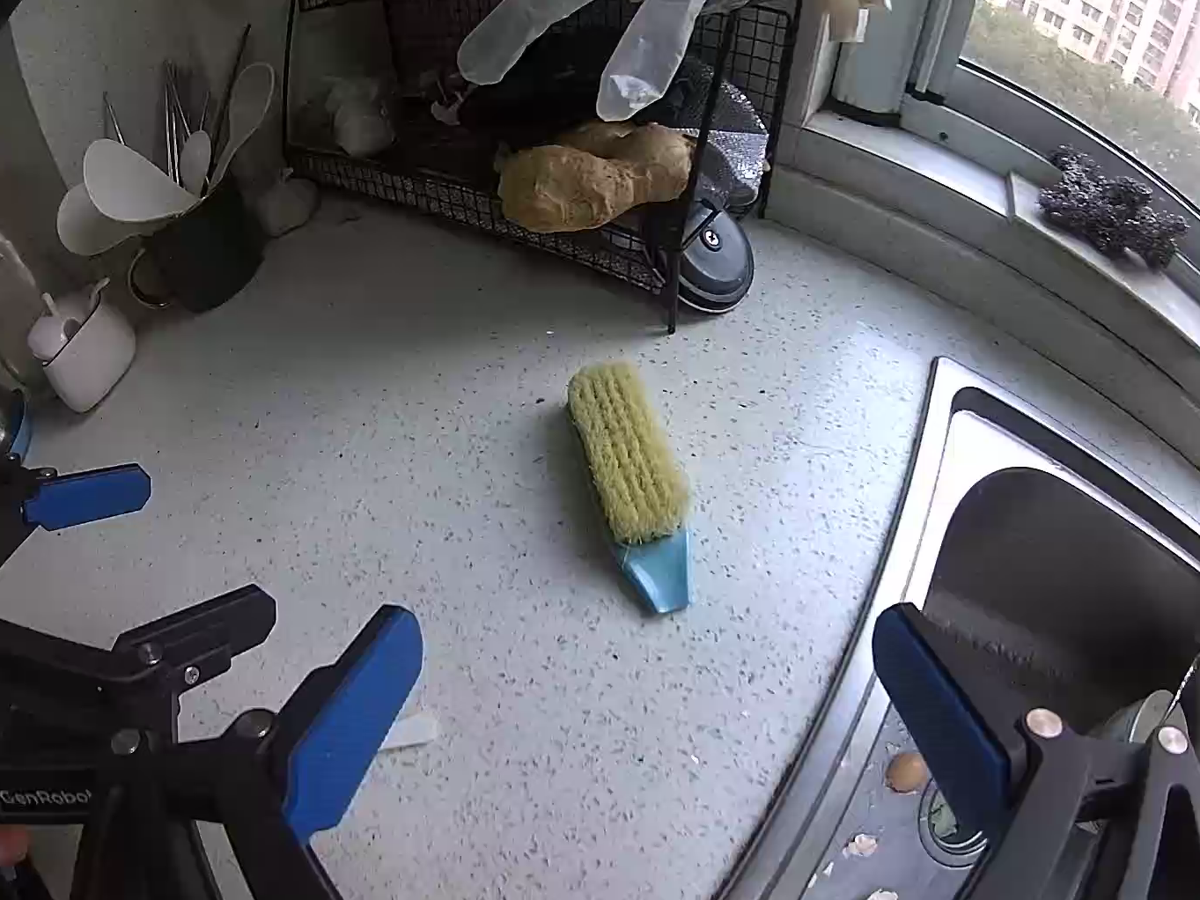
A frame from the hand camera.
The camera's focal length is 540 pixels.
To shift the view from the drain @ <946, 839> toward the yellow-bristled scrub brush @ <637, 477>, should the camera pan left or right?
left
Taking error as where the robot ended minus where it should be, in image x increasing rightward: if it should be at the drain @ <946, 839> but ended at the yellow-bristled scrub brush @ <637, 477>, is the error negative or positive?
negative
